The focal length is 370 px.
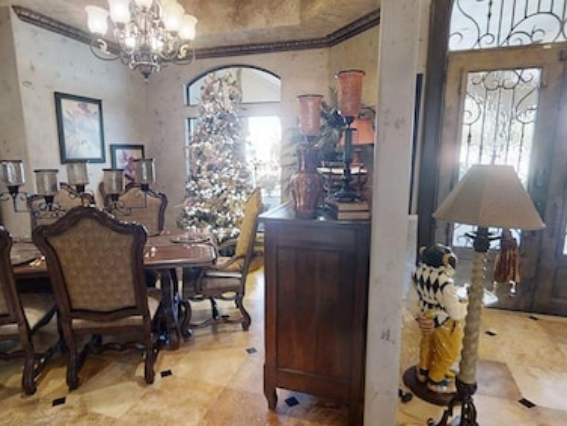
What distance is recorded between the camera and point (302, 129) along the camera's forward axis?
2099 mm

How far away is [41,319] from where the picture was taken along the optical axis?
2442mm

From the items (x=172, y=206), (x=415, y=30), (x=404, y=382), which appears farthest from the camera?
(x=172, y=206)

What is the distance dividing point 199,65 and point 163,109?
86 cm

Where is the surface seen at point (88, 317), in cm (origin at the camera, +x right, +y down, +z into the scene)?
(-123, 66, 229)

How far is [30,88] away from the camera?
380cm

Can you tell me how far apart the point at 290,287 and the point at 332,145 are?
827mm

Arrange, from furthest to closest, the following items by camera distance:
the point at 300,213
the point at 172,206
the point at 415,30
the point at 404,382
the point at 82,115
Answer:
the point at 172,206 > the point at 82,115 > the point at 404,382 > the point at 300,213 > the point at 415,30

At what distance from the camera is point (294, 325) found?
2056 mm

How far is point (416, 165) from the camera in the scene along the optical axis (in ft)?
11.2

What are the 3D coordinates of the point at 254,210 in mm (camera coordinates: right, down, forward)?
(-239, -18, 2950)

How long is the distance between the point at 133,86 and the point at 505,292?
530cm

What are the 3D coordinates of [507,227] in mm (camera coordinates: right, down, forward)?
(965, 62, 1623)

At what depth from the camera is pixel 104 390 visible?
92.6 inches

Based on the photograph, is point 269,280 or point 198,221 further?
point 198,221

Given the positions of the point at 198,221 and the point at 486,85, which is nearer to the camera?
the point at 486,85

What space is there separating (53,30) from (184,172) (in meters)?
2.34

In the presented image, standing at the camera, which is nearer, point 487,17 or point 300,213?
point 300,213

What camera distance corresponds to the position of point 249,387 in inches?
94.3

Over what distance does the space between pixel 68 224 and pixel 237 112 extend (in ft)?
11.3

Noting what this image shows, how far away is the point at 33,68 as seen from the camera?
3.83 meters

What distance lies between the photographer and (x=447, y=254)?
7.38 feet

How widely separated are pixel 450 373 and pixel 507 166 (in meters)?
1.43
